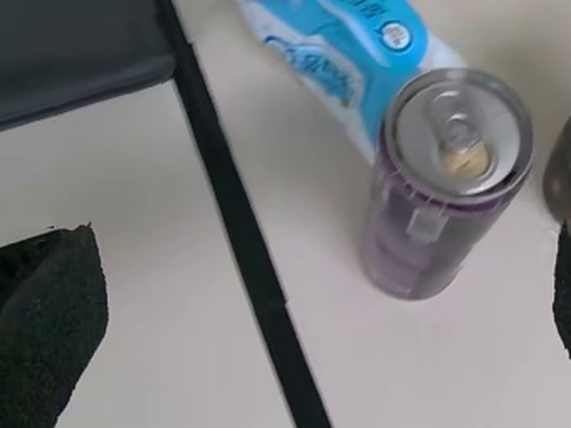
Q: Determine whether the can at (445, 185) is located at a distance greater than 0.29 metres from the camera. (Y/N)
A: N.
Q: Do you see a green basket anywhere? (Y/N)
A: N.
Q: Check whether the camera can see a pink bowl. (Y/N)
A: N.
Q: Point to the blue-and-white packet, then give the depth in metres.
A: (351, 32), 0.35 metres
